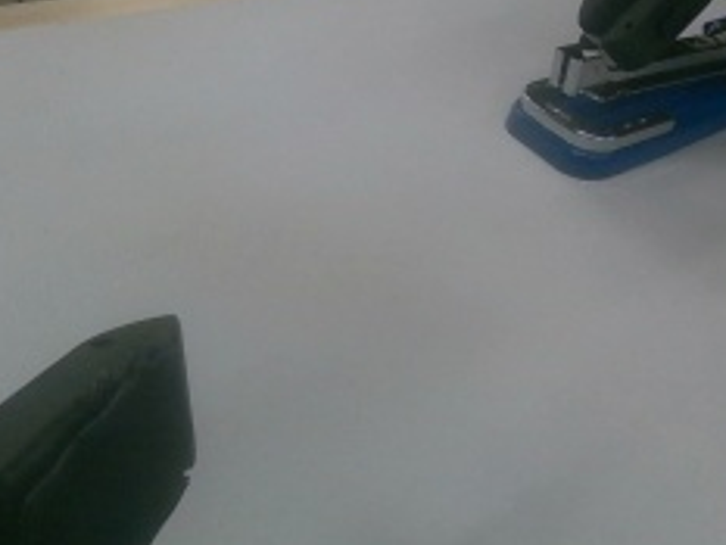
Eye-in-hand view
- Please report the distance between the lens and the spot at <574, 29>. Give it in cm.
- 36.6 cm
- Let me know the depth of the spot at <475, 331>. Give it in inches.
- 8.0 in
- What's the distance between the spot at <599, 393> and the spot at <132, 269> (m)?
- 0.151 m
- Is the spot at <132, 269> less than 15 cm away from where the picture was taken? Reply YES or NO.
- NO
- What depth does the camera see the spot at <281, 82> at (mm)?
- 321 mm
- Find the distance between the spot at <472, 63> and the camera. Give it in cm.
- 33.8 cm
